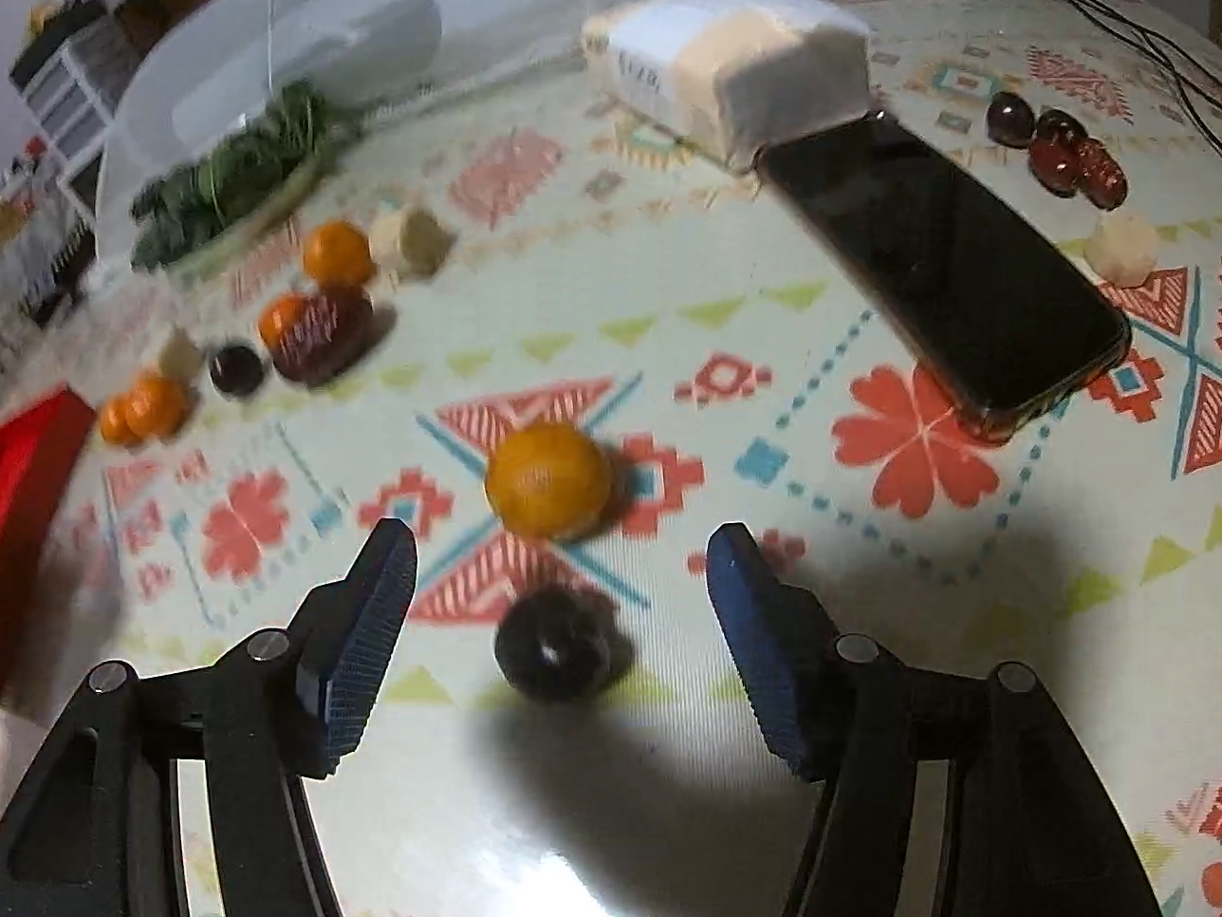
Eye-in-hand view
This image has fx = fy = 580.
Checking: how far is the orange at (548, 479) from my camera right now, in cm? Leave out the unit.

14.3

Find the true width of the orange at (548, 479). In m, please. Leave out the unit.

0.033

